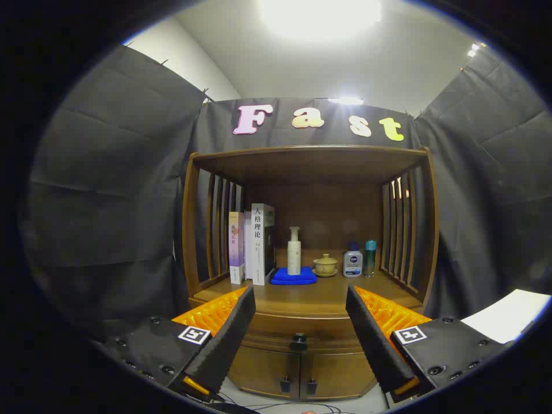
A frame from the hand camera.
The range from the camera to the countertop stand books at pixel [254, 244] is 509 millimeters.
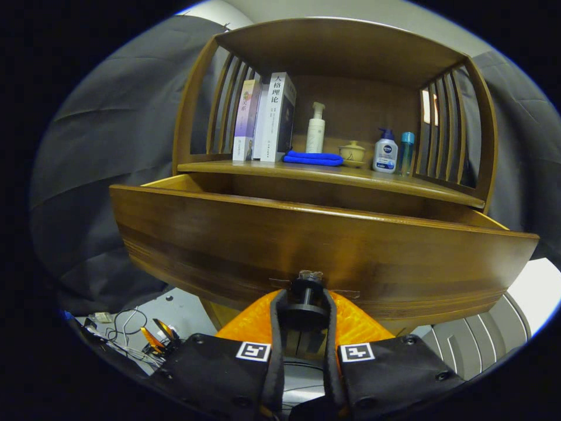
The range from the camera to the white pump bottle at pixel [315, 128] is 443 millimeters.
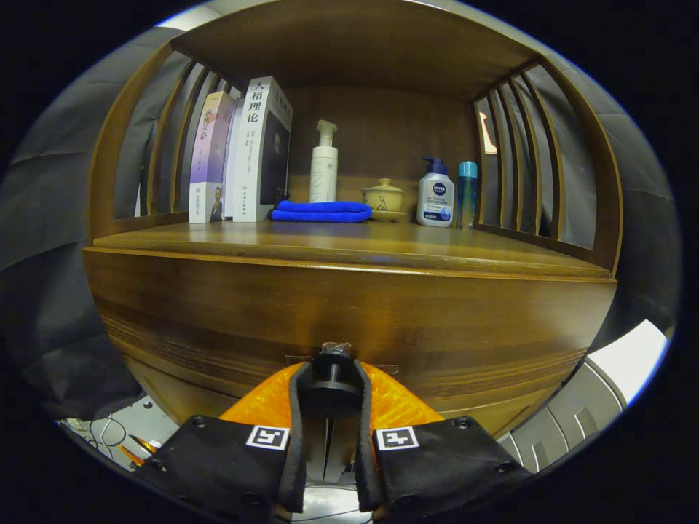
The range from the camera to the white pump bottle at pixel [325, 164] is 346 millimeters.
